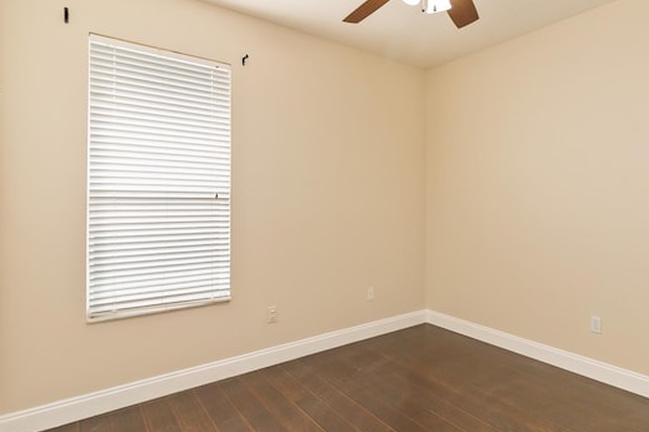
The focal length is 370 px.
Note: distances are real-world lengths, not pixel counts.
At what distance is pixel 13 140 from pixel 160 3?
1.35 meters

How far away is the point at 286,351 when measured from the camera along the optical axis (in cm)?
334

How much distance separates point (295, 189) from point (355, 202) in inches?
28.2

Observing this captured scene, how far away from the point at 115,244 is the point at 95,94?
999mm

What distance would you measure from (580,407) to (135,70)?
3855 millimetres

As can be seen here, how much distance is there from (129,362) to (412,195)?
10.2 ft

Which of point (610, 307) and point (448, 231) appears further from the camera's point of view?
point (448, 231)

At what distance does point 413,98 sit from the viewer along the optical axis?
424cm

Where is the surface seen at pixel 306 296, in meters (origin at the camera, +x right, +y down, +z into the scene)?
(-0.16, 0.74, 3.50)

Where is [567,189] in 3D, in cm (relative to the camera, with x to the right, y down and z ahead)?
(208, -23, 311)

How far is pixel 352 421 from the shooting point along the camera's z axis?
241 cm

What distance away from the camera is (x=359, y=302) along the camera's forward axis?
3.85 metres

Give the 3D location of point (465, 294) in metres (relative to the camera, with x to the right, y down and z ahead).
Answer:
(1.53, 0.85, 3.97)

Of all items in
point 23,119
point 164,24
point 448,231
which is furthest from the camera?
point 448,231

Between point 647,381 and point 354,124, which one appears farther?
point 354,124

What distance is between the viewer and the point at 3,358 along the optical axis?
2297 mm

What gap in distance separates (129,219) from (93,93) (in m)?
0.85

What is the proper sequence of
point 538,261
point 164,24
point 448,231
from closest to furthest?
point 164,24, point 538,261, point 448,231

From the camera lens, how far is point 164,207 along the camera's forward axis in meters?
2.77

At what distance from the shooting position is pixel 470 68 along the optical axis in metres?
3.85

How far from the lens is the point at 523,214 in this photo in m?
3.44

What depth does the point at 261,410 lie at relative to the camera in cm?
256
